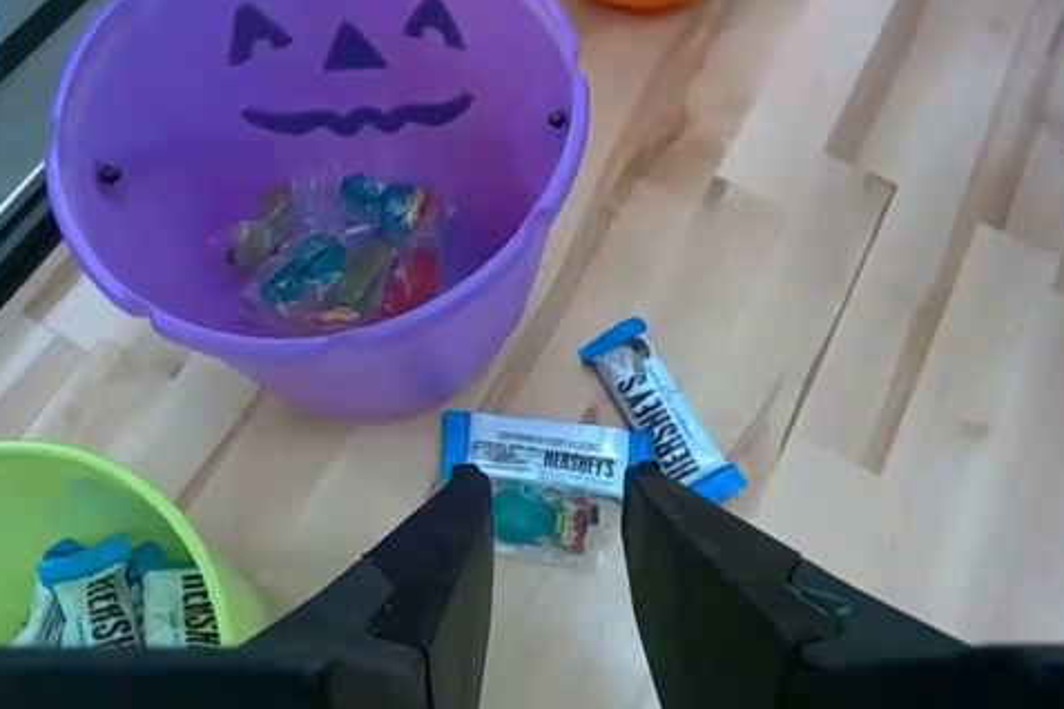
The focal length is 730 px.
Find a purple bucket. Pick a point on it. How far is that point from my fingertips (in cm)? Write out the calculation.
Where the fingertips would meet: pixel (561, 496), depth ≈ 11.0 cm
Purple bucket: pixel (257, 72), depth ≈ 30.9 cm
Forward = object depth - fingertip depth = 30.9 - 11.0 = 19.9 cm
Right of the fingertips ≈ -11.2 cm
Down from the fingertips ≈ -14.7 cm
Straight-line distance = sqrt(forward^2 + right^2 + down^2) = sqrt(19.9^2 + (-11.2)^2 + (-14.7)^2) = 27.2 cm
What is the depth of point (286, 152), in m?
0.344
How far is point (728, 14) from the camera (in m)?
0.420
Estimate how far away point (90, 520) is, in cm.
26.9
